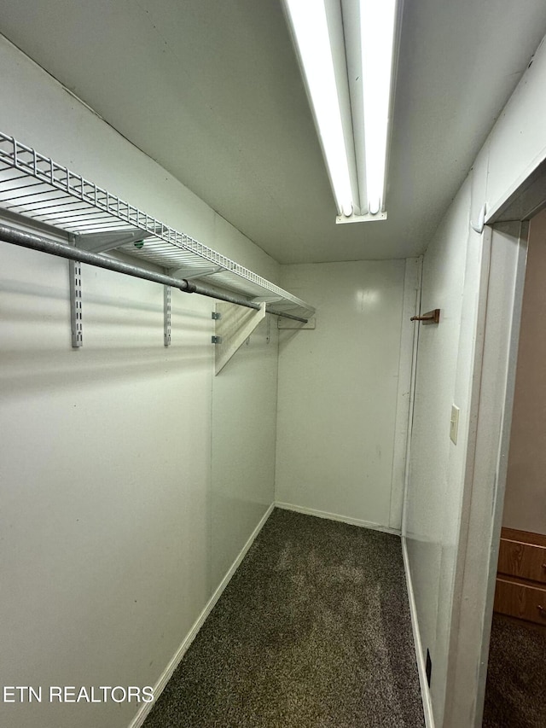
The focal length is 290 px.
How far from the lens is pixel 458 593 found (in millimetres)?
1045

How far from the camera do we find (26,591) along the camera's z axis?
32.9 inches

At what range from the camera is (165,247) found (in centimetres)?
102

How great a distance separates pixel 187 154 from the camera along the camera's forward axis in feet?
3.80

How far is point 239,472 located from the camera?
217cm

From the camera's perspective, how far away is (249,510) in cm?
239

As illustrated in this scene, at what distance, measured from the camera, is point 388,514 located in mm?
2641

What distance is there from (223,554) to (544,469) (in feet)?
6.71

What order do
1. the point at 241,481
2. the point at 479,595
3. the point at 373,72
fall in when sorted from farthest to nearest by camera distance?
the point at 241,481, the point at 479,595, the point at 373,72

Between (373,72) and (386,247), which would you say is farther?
(386,247)

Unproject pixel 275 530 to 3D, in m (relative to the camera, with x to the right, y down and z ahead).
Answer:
(0.02, 1.50, 2.61)

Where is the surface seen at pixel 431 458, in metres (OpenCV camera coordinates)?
(0.89, 0.54, 1.64)

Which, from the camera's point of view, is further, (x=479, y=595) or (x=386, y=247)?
(x=386, y=247)

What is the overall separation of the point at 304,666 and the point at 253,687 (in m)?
0.28

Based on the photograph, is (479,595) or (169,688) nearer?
(479,595)

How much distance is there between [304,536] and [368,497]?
69cm

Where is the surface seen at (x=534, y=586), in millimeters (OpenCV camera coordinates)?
(1535, 1307, 1699)

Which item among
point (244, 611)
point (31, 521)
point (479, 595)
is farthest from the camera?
point (244, 611)

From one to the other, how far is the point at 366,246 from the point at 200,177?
1.36 metres

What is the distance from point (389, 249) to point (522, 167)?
1591 mm

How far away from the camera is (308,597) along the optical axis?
6.32 ft

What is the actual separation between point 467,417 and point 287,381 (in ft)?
6.29

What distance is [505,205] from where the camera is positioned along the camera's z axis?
83cm
